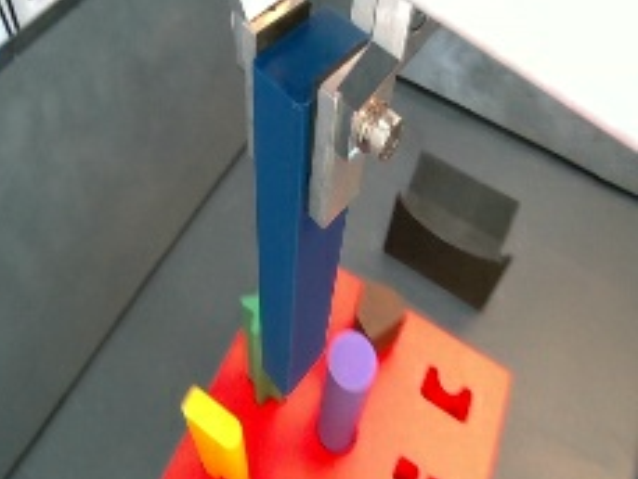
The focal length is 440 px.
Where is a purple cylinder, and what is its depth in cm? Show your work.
Location: (346, 394)
Edges: (325, 388), (366, 394)
Apparent size = √((366 - 325)² + (394 - 388)²) = 41 px
Real size ≈ 2.8 cm
Depth = focal length · real size / apparent size = 440 · 2.8 / 41 = 30.0 cm
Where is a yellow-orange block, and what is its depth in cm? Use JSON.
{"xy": [215, 438], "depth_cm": 26.7}
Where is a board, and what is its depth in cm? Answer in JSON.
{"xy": [455, 469], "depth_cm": 35.5}
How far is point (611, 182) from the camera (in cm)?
55.4
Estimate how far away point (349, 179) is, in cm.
14.4
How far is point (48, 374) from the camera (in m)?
0.421
